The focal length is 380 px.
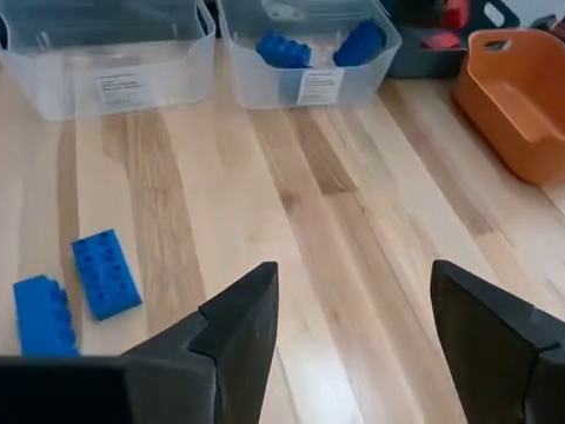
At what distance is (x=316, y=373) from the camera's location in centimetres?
28.6

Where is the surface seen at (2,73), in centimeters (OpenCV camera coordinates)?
(-30.1, -15.0, 44.3)

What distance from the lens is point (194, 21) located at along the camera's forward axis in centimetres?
47.3

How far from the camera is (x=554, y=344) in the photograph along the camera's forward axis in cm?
5.7

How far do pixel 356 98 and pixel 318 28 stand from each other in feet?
0.452

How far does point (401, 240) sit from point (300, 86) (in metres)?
0.205

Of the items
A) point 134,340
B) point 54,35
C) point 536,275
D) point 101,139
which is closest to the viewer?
point 134,340

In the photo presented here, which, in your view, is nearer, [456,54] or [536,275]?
[536,275]

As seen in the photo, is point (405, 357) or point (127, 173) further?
point (127, 173)

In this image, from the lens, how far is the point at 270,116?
44.8 centimetres

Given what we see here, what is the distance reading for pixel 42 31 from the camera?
1.495 feet

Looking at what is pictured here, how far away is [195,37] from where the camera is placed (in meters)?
0.487

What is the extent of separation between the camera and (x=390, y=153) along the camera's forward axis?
43.2 centimetres

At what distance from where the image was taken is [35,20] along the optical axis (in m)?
0.451

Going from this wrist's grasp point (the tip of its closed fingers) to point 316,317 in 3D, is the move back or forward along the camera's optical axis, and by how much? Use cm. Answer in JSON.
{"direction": "forward", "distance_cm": 20.4}

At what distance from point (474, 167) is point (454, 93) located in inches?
4.86

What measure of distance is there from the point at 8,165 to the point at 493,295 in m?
0.422

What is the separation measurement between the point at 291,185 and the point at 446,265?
0.298 meters

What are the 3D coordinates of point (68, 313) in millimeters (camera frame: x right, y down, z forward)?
(-154, 74, 290)

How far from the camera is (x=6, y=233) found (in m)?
0.333

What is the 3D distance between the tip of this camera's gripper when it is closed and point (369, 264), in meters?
0.246

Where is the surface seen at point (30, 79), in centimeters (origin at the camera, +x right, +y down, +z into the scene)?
(-23.0, -12.1, 37.2)

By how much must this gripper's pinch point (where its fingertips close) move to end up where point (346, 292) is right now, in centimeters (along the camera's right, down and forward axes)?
(3.5, 5.0, 21.9)

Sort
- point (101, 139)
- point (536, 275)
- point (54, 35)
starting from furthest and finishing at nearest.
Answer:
point (54, 35) → point (101, 139) → point (536, 275)

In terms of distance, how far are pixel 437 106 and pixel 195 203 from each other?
0.338 meters

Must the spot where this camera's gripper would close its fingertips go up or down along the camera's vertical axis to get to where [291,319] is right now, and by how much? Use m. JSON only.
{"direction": "down", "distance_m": 0.067}

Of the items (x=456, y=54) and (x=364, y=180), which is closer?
(x=364, y=180)
